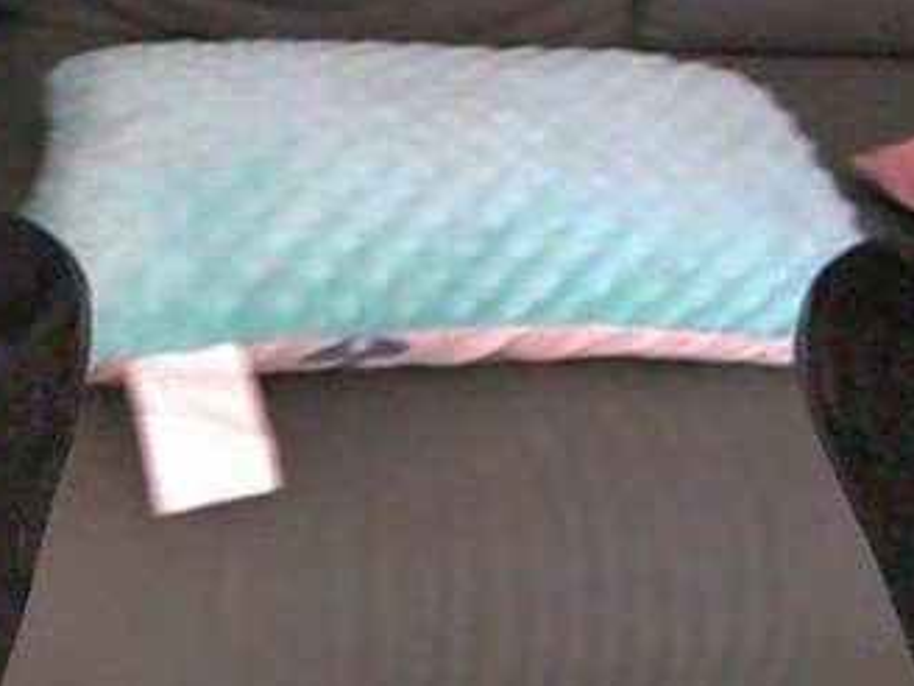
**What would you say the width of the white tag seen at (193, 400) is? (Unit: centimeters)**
5.0cm.

